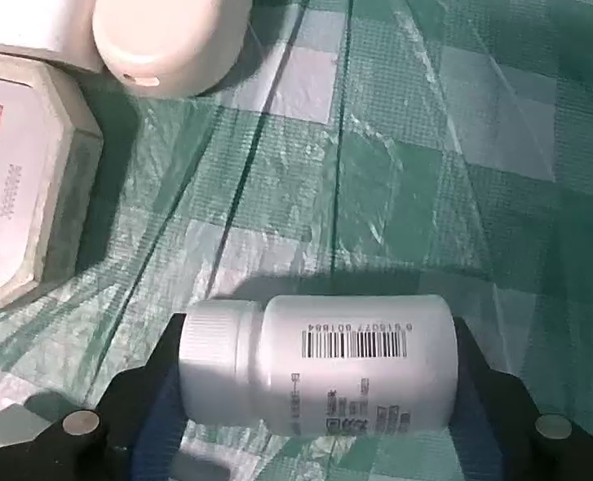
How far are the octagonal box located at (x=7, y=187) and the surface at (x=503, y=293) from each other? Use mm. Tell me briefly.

About 129mm apart.

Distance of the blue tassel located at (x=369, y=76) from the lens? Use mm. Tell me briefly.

The camera can't see the blue tassel from here.

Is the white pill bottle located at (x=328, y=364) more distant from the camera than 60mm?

Yes

